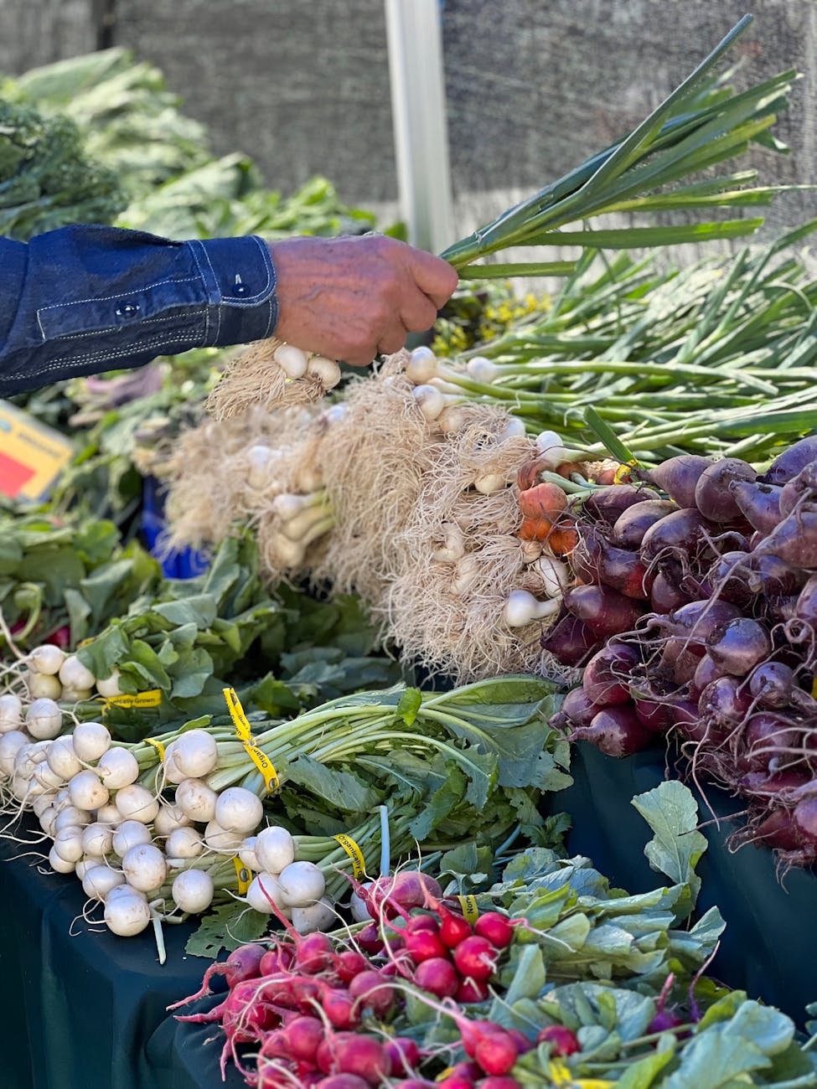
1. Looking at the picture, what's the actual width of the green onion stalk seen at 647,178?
11 cm.
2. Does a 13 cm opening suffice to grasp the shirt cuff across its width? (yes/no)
Yes.
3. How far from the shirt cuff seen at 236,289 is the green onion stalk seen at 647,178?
39 cm.
